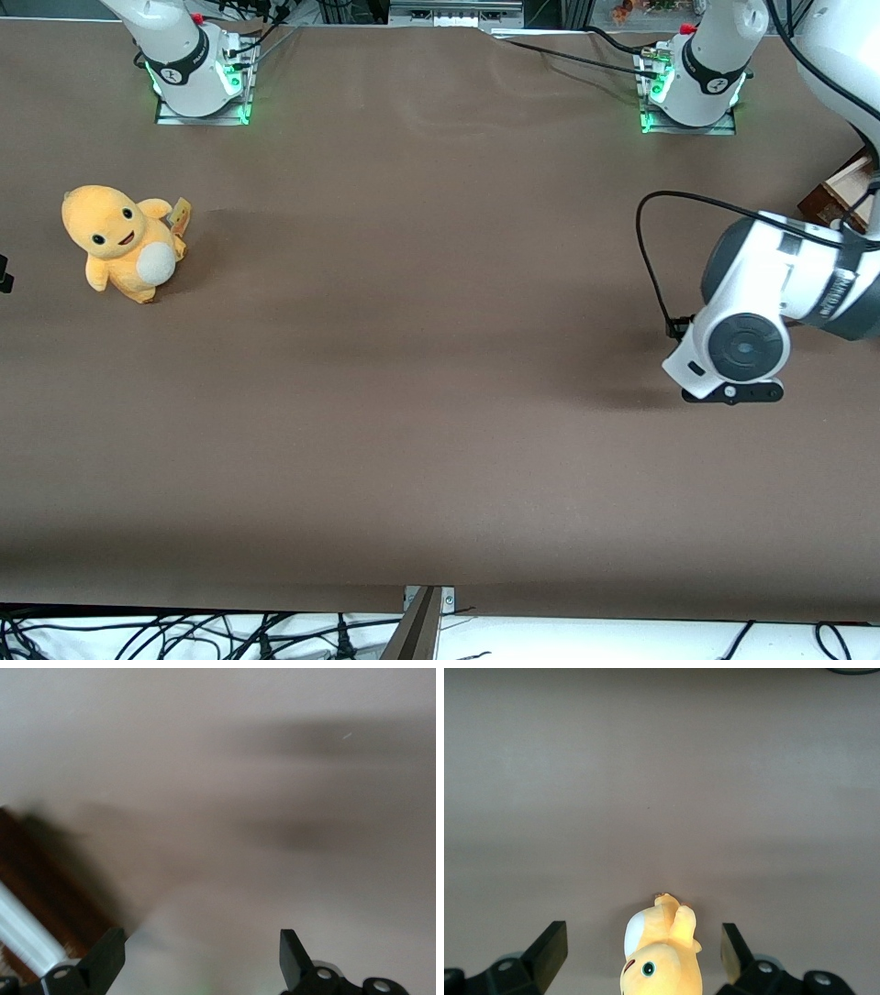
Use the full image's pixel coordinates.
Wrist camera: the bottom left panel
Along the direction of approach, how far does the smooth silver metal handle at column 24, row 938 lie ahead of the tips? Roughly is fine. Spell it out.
Twenty-five centimetres.

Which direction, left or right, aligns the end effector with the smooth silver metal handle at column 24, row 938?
Left.

